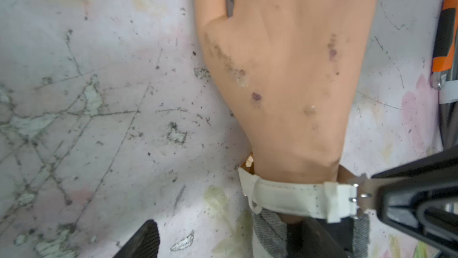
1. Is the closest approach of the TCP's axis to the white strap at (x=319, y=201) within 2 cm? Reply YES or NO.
NO.
